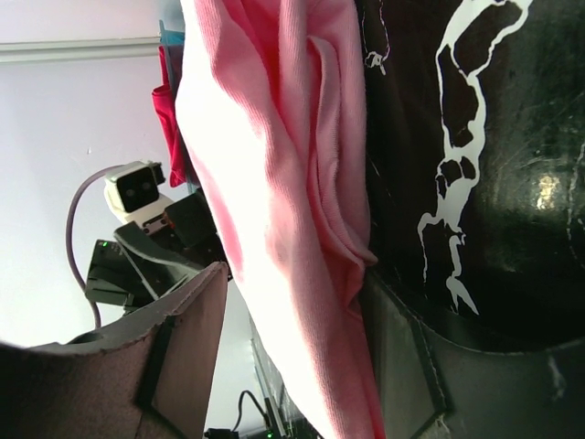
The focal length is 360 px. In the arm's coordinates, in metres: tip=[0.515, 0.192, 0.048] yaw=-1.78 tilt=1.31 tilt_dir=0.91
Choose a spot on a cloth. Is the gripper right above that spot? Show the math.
Cloth: at (265, 183)
Spot straight below the gripper: (291, 270)
Error right in the picture ≈ 0.010 m, after correcting for the viewing angle (in raw pixels, the point is left of the landing spot)
Error up in the picture ≈ 0.042 m
Picture right, in the arm's axes = (cos(yaw), sin(yaw)) = (cos(-1.78), sin(-1.78)) = (-0.208, -0.978)
Picture up, in the arm's axes = (-sin(yaw), cos(yaw)) = (0.978, -0.208)
Move = error right · picture right + error up · picture up = 0.010 · (-0.208, -0.978) + 0.042 · (0.978, -0.208) = (0.039, -0.019) m
New position = tip + move = (0.515, 0.192) + (0.039, -0.019) = (0.554, 0.173) m
Length of the move = √(0.039² + (-0.019)²) = 0.043 m
Lined up (within 0.02 m)? 0.043 ≥ 0.02, so no
